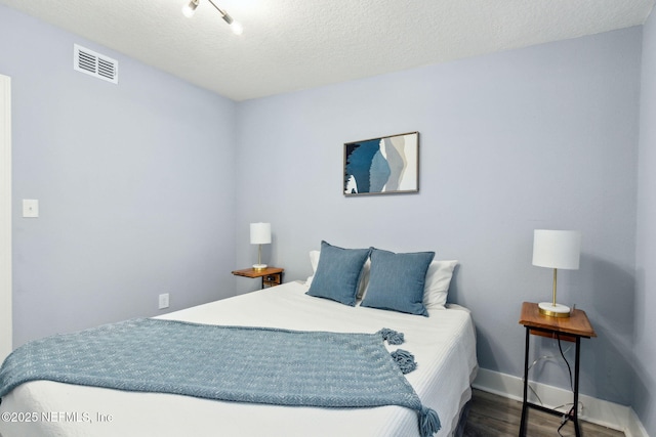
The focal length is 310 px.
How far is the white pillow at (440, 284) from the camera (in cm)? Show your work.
Edge pixels: (445, 260), (430, 309)
Real span ~ 37.5 cm
Apparent span = sqrt((445 - 430)**2 + (309 - 260)**2) = 51 px
Distance from the camera = focal length * real span / apparent span = 310 * 37.5 / 51 = 227.9 cm
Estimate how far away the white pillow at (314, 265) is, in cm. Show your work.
Edge pixels: (314, 250), (309, 286)
Real span ~ 33.3 cm
Apparent span = sqrt((314 - 309)**2 + (286 - 250)**2) = 36 px
Distance from the camera = focal length * real span / apparent span = 310 * 33.3 / 36 = 286.8 cm
